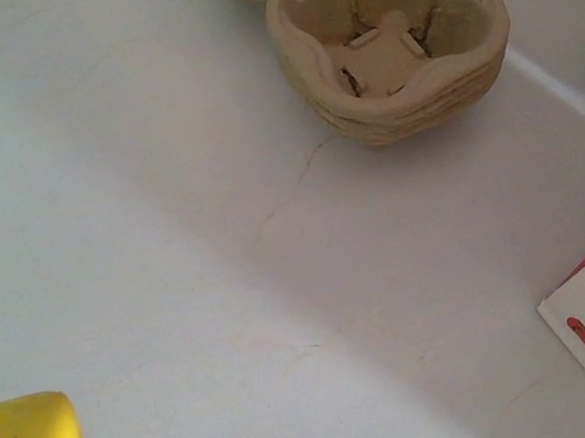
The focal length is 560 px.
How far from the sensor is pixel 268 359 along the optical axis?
272 millimetres

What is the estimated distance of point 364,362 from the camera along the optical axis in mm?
265

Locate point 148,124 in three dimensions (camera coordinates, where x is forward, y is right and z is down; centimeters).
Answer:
(33.6, -8.4, -5.6)

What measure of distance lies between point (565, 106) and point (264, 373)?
223 mm

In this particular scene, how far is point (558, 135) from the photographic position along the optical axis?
11.71 inches

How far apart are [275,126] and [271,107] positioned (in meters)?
0.013

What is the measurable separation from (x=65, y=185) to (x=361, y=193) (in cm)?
16.8

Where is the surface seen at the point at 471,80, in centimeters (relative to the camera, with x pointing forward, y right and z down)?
(24.7, 8.2, -6.3)

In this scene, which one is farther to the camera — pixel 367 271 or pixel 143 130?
pixel 143 130

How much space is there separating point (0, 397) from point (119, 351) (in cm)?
6.0

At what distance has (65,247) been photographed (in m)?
0.311

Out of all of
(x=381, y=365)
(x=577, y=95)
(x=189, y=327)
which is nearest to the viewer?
(x=381, y=365)

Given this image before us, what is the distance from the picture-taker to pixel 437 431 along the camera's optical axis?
0.814ft

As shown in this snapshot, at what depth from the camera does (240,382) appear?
0.270 metres

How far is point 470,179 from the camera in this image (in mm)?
294

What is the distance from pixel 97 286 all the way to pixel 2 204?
0.264 feet

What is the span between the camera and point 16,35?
0.377m

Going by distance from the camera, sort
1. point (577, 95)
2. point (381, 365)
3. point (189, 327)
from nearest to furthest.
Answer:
1. point (381, 365)
2. point (189, 327)
3. point (577, 95)

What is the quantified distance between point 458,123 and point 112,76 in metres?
0.214

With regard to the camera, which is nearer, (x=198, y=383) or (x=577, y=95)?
(x=198, y=383)

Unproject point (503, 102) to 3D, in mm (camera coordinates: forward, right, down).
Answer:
(311, 123, -68)

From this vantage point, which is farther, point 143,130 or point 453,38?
point 143,130

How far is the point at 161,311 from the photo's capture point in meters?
0.289
